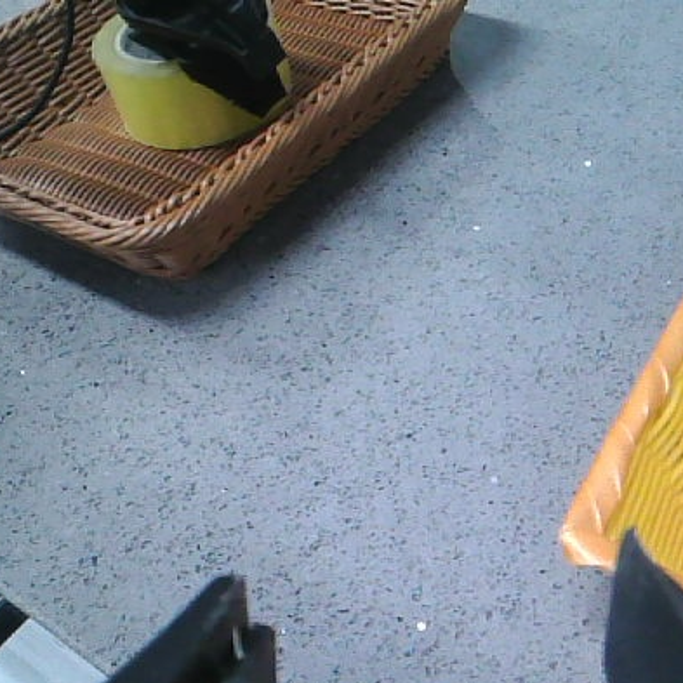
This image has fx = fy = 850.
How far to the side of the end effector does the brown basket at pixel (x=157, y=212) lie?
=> left: 12.6 centimeters
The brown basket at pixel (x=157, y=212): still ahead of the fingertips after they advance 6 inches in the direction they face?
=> yes
